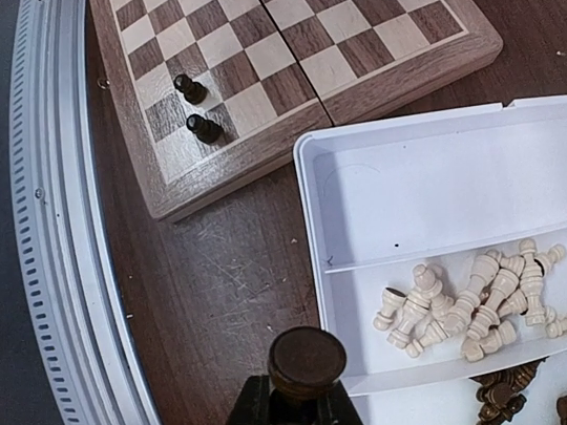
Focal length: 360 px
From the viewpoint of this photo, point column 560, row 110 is 18.8 cm away.
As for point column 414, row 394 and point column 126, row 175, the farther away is point column 126, row 175.
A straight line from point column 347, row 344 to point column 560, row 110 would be 22.2 cm long.
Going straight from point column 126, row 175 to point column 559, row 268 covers 34.6 cm.
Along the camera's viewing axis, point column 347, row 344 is 23.0 cm out.
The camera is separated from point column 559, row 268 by 20.0 cm.
